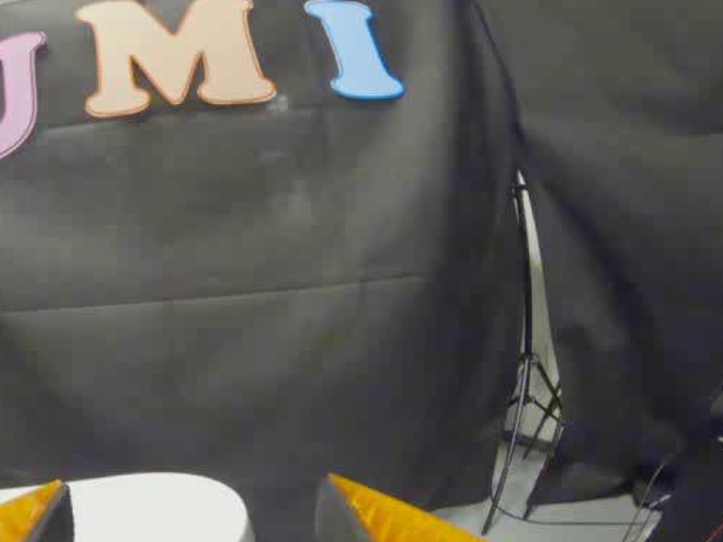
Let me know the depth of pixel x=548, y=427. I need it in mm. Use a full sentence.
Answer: Measured from the camera, pixel x=548, y=427 is 1343 millimeters away.
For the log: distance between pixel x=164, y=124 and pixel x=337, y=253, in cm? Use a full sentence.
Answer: The vector from pixel x=164, y=124 to pixel x=337, y=253 has a length of 41.0 centimeters.
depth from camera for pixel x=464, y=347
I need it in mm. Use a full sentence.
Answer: Pixel x=464, y=347 has a depth from the camera of 973 millimeters.
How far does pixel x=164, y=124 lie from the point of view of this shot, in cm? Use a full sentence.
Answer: The z-distance from the camera to pixel x=164, y=124 is 75.6 centimeters.
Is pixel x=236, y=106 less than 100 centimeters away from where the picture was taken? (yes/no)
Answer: yes
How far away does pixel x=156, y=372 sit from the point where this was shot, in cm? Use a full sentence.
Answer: In this image, the depth of pixel x=156, y=372 is roughly 71.8 centimeters.
